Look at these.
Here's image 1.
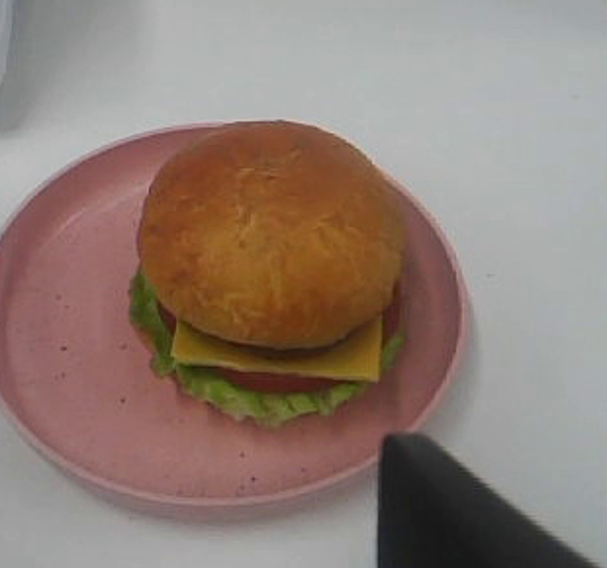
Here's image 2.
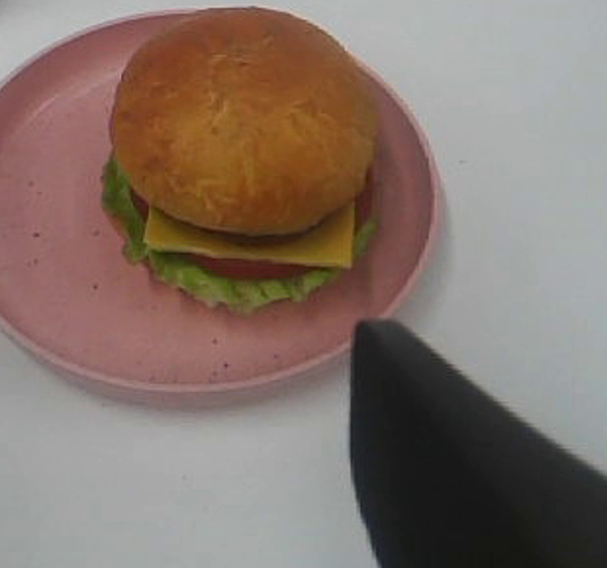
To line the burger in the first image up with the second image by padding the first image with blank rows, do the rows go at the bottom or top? Bottom
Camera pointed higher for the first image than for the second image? Yes
